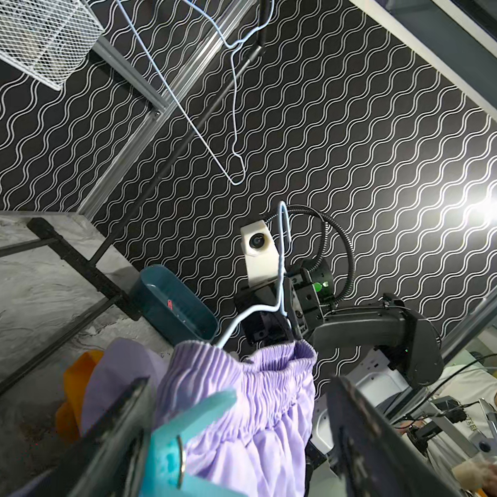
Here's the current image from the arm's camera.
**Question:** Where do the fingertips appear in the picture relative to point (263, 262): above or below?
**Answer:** below

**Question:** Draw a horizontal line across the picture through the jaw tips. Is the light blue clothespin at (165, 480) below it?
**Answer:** yes

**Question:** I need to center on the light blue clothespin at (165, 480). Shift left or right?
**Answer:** left

